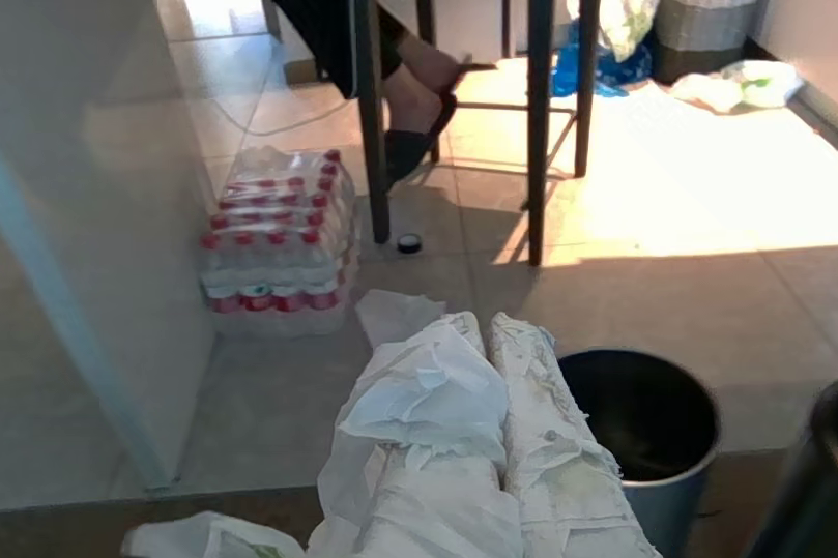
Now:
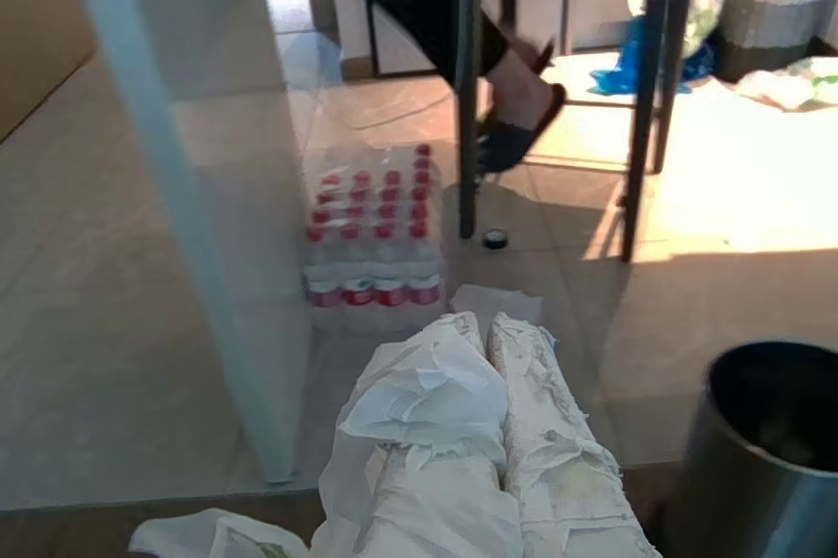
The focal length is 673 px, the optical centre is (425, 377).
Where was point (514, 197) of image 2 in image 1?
[440, 201]
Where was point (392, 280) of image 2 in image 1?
[287, 286]
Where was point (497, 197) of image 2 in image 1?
[421, 201]
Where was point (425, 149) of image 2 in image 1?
[333, 154]
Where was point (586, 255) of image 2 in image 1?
[497, 259]
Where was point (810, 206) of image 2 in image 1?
[725, 210]
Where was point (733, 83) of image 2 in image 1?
[669, 86]
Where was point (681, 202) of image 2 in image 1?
[602, 206]
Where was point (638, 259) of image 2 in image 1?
[547, 263]
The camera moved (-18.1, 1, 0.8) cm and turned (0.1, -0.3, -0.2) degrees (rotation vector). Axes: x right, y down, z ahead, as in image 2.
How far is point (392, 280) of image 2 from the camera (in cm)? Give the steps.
Same point in image 1: (287, 286)
Lens distortion: small
Corrected for the turn = (287, 286) rotated by (-0.1, 0.3, 0.2) degrees = (291, 287)
Disparity in x = 291 − 392 = -101 px
Pixels from centre = 291 − 425 = -134 px
Depth = (focal length × move right − pixels from centre × move ahead) / disparity = (673 × (-18.1) − (-134) × 0.8) / (-101) = (-12181.3 − (-107.2)) / (-101) = -12074.1 / (-101) = 119.5 cm
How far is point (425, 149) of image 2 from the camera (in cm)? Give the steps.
Same point in image 1: (333, 154)
Lens distortion: small
Corrected for the turn = (333, 154) rotated by (-0.1, 0.3, 0.2) degrees = (337, 155)
Disparity in x = 337 − 425 = -88 px
Pixels from centre = 337 − 425 = -88 px
Depth = (focal length × move right − pixels from centre × move ahead) / disparity = (673 × (-18.1) − (-88) × 0.8) / (-88) = (-12181.3 − (-70.4)) / (-88) = -12110.9 / (-88) = 137.6 cm
